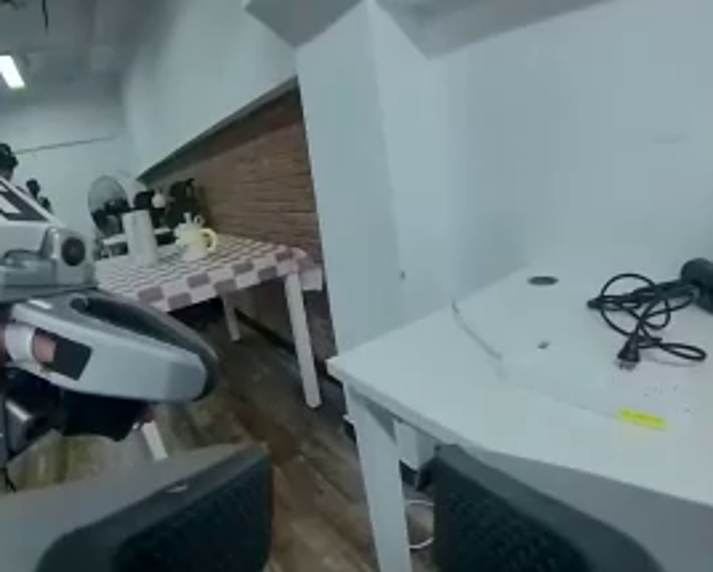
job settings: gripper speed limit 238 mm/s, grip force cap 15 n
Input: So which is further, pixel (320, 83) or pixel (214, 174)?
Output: pixel (214, 174)
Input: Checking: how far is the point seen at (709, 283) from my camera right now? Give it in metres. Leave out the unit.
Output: 0.6
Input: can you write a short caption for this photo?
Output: a robot gripper's view of a room with a white desk and a table along a brick-patterned wall.
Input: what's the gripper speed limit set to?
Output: 238 mm/s
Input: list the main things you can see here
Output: white desk, black cable, yellow label, checkered tablecloth, fan, yellow-handled jug, gripper fingers, part of a robot
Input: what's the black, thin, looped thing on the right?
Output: a power cord with a plug
